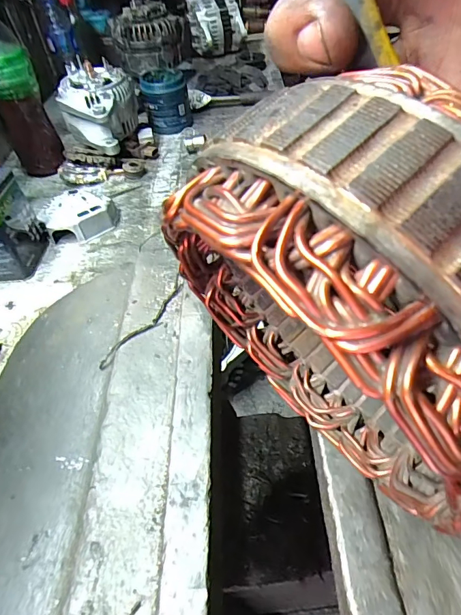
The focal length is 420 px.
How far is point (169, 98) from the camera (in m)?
0.84
